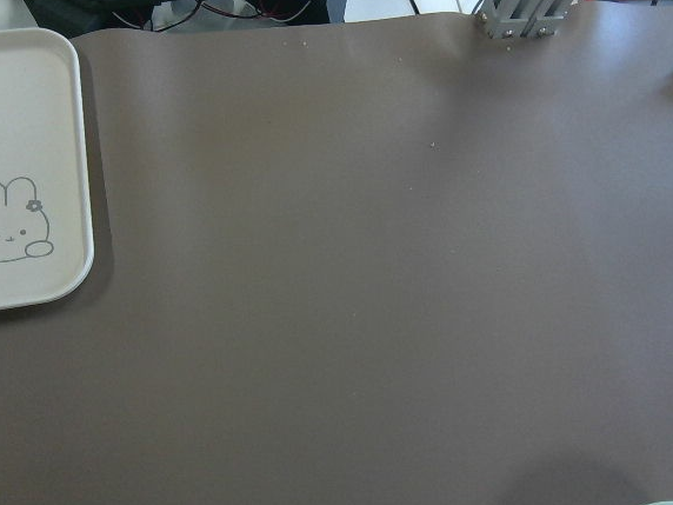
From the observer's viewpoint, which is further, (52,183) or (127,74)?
(127,74)

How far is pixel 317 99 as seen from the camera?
44.9cm

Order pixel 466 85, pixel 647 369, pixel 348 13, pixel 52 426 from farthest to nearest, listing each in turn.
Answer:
pixel 348 13, pixel 466 85, pixel 647 369, pixel 52 426

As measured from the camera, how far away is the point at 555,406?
0.391m

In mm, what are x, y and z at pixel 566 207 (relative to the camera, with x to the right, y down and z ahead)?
(188, -36, 443)

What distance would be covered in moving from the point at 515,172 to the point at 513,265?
0.081 m

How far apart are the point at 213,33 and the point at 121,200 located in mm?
164

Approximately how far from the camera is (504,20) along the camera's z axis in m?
0.465

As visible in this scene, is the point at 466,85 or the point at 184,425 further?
the point at 466,85

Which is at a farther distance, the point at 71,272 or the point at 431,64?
the point at 431,64

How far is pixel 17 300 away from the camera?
1.192ft

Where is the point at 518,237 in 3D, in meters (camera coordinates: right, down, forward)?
(0.144, -0.012, 0.430)

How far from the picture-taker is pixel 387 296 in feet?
1.322

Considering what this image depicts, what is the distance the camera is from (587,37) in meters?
0.501

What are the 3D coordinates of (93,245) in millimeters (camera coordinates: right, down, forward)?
(-168, -5, 382)

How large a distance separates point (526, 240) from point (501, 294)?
0.051 meters

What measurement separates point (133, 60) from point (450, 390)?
35.4cm

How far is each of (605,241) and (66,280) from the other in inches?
16.03

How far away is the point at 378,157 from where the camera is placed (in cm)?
43.9

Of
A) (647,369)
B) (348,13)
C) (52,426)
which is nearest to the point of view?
(52,426)

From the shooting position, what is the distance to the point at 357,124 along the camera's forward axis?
1.462ft

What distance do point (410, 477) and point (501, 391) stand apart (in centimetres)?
8.9

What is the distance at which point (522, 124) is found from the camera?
1.521 ft
